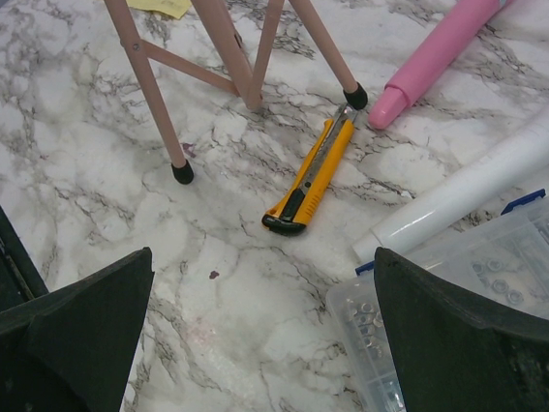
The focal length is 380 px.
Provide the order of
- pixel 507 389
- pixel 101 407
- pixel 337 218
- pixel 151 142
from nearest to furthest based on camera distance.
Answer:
pixel 507 389 → pixel 101 407 → pixel 337 218 → pixel 151 142

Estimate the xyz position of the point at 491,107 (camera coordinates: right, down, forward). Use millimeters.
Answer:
(198, -90, 344)

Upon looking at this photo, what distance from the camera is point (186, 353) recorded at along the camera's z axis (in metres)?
0.330

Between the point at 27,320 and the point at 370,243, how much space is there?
25.2 centimetres

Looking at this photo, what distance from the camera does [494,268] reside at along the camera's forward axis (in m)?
0.275

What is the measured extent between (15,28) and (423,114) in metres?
0.643

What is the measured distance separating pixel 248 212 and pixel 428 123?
0.190 metres

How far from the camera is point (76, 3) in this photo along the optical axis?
591 mm

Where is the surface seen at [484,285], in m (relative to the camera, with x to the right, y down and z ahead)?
(0.153, 0.058, 0.274)

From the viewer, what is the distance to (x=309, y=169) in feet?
1.149

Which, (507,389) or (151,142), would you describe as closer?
(507,389)

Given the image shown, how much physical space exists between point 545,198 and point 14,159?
1.891 ft

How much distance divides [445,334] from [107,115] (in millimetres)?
481

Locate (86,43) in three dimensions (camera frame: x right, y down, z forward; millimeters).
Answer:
(-270, -235, 544)

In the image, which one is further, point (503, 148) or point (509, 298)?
point (503, 148)

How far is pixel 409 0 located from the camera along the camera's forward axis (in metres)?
0.419

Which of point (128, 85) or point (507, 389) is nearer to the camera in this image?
point (507, 389)

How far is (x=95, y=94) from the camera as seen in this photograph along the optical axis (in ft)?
1.622

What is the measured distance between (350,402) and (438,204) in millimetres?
165

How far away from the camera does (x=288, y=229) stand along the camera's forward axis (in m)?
0.334

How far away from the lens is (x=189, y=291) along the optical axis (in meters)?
0.351

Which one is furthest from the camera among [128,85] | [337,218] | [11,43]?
[11,43]

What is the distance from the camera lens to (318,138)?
1.192ft
